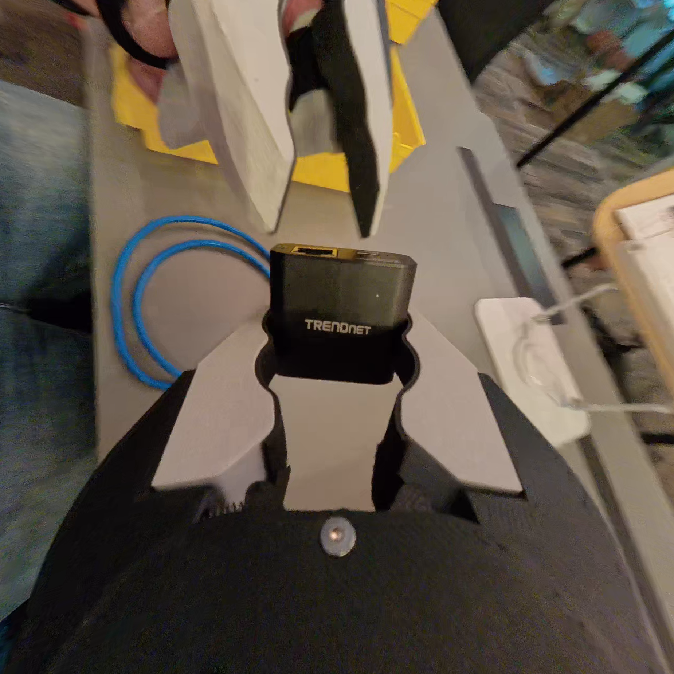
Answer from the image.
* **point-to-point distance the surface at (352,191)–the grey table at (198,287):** 20 cm
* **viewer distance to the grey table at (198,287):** 28 cm
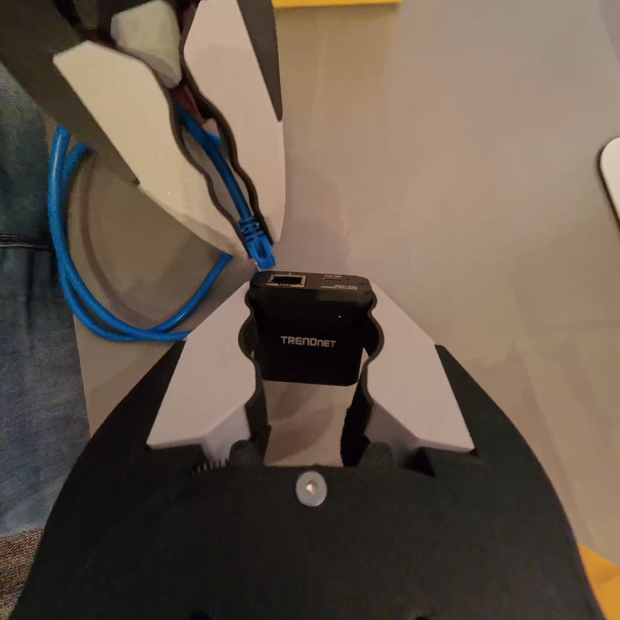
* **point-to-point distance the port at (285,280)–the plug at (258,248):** 3 cm
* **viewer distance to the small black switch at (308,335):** 12 cm
